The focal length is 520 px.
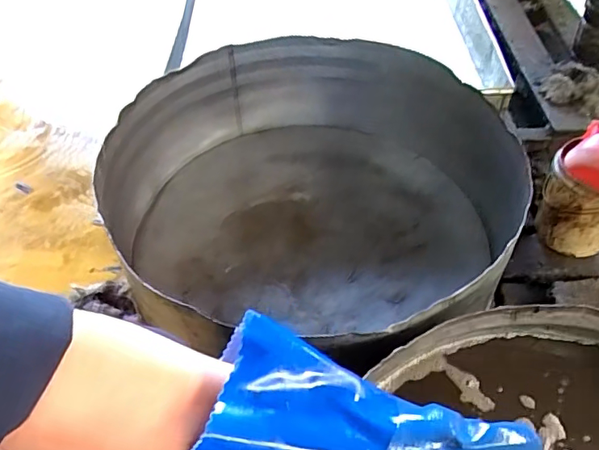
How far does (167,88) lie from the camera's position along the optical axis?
842 millimetres

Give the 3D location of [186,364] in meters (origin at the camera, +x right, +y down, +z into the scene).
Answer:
(-0.077, 0.095, 0.351)

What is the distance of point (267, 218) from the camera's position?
934mm

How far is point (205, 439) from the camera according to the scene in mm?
307

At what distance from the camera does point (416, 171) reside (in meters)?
0.980

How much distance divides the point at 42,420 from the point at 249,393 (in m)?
0.122

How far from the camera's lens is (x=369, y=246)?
0.869 meters

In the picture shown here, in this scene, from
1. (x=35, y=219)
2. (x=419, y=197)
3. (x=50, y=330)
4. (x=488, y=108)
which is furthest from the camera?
(x=35, y=219)

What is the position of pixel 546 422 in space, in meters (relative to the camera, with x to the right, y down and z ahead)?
(0.255, 0.204, 0.513)

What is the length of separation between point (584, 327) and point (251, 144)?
0.668 m

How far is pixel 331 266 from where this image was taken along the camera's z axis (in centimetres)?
84.8

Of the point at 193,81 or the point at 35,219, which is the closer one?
the point at 193,81

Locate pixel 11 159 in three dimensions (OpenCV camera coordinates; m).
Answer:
(-0.695, -0.157, 1.293)

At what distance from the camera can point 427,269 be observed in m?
0.806

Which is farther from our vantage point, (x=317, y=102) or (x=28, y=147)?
(x=28, y=147)

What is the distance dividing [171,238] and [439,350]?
499mm

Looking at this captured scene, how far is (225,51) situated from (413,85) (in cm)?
33.5

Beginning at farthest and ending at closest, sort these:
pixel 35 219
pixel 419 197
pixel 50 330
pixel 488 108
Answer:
1. pixel 35 219
2. pixel 419 197
3. pixel 488 108
4. pixel 50 330

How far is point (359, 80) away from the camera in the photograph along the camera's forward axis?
3.229ft

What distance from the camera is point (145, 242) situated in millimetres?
883

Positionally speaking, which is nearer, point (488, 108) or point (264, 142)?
point (488, 108)

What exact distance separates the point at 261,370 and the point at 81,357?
0.370 feet

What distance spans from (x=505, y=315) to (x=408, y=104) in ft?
1.720
